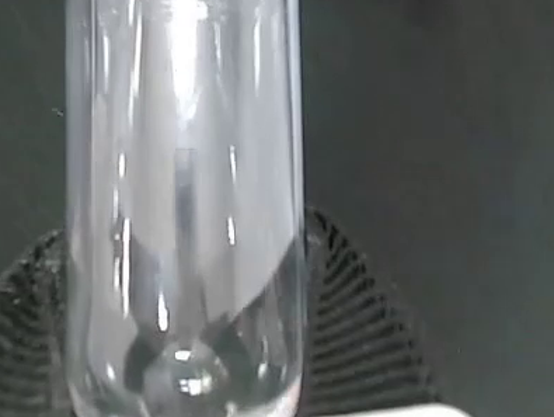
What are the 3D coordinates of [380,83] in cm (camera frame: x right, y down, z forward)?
(3.8, -4.6, 23.6)

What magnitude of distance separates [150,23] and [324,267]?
0.172ft

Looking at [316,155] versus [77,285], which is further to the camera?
[316,155]

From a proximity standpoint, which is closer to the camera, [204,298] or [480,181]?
[204,298]

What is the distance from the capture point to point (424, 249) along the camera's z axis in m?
0.274

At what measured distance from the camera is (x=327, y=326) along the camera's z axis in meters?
0.105

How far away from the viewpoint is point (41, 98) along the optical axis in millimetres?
191

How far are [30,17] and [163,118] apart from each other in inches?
4.03

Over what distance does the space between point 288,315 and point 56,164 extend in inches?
4.74

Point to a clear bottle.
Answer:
(180, 163)

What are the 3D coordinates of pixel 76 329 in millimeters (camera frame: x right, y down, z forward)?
(-34, 20, 106)

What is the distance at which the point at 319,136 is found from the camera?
0.233 meters

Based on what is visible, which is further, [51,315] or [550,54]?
[550,54]

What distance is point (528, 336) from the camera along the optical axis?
320 mm

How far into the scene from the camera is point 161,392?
0.340 feet

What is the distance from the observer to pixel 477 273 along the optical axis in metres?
0.291

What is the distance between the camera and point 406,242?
26.8cm

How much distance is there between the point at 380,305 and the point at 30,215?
13.6 centimetres
